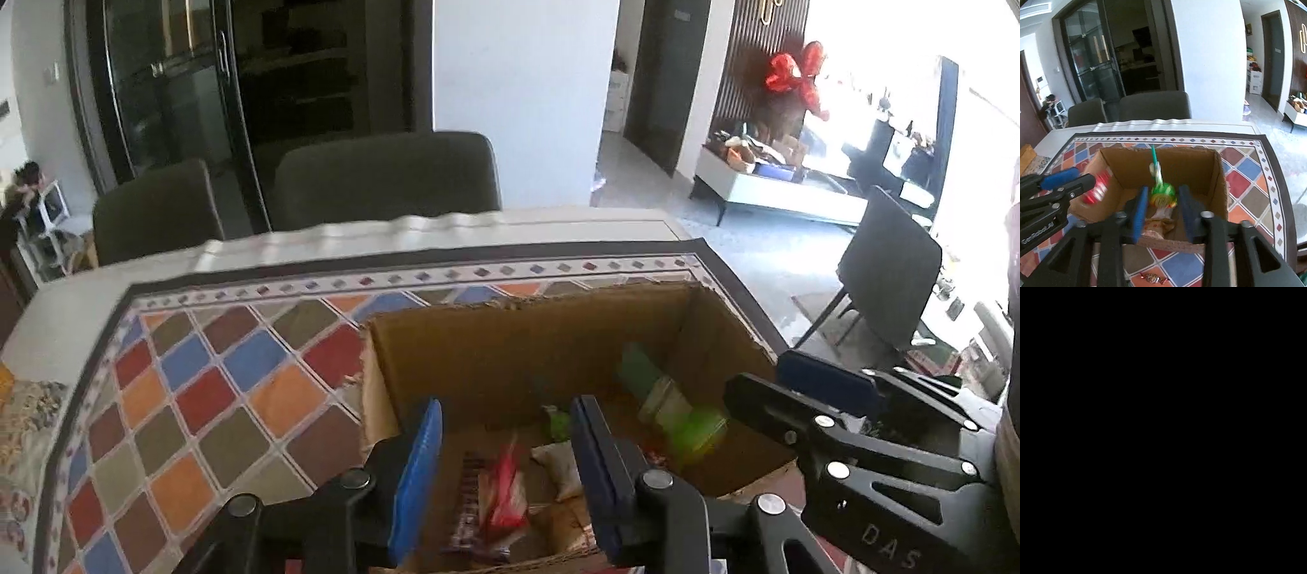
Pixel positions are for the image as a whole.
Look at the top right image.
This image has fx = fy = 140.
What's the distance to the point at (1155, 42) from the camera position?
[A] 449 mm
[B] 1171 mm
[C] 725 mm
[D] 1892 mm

[B]

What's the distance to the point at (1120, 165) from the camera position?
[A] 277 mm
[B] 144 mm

[A]

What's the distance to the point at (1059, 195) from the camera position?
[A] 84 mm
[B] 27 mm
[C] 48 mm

[A]

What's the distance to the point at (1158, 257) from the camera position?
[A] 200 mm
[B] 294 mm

[A]

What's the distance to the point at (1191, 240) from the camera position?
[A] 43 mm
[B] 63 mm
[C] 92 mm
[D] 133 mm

[B]

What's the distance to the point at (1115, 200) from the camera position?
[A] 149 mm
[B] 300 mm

[B]

